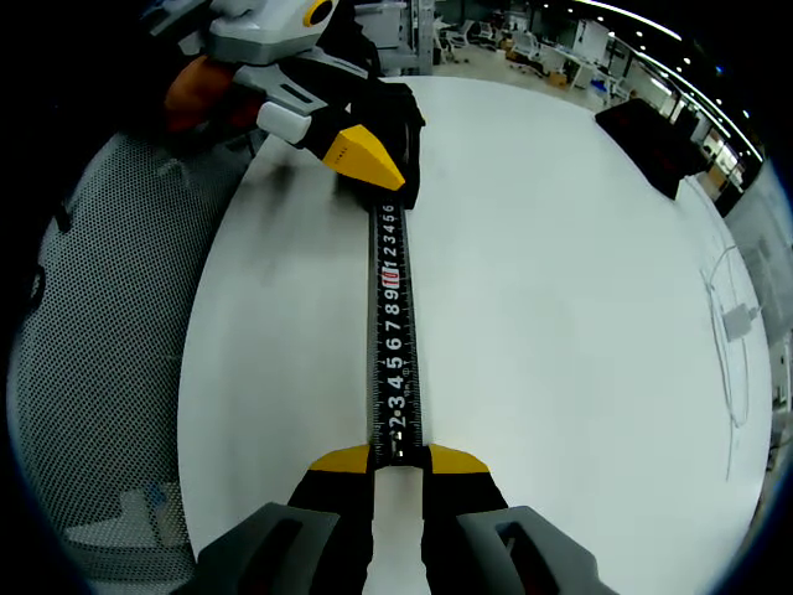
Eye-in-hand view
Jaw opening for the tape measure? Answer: About 21mm
